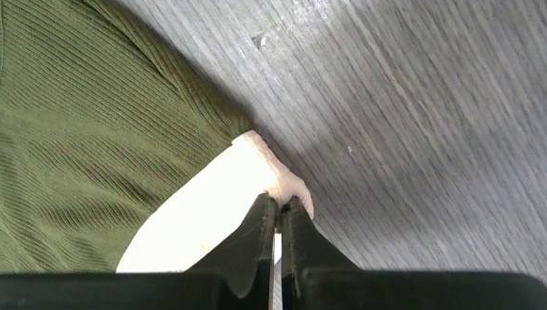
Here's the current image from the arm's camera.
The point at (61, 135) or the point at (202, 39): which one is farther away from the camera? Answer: the point at (61, 135)
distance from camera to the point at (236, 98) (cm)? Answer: 13.8 centimetres
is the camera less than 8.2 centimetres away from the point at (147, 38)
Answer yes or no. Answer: no
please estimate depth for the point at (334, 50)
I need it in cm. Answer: 12.1 centimetres
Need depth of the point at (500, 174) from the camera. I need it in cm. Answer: 12.3 centimetres
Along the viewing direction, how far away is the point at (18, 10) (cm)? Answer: 14.7 centimetres
